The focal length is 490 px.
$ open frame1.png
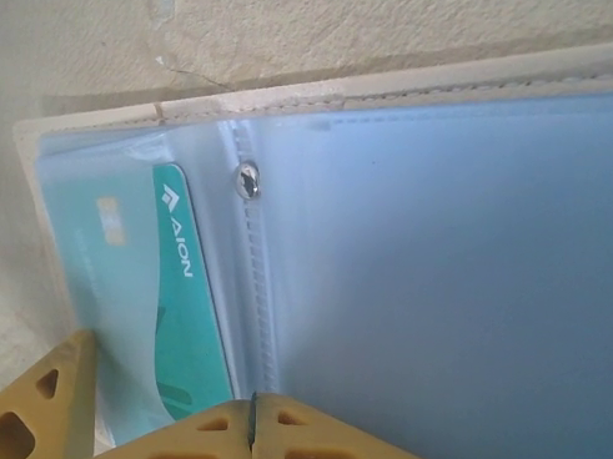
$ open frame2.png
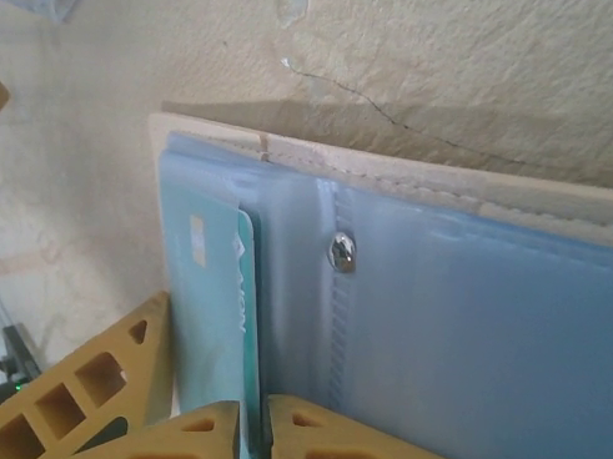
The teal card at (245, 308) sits two centimetres from the gripper's fingertips.
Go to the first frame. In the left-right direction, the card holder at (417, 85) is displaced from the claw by two centimetres right.
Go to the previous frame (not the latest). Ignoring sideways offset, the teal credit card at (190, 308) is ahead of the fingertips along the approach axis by two centimetres.
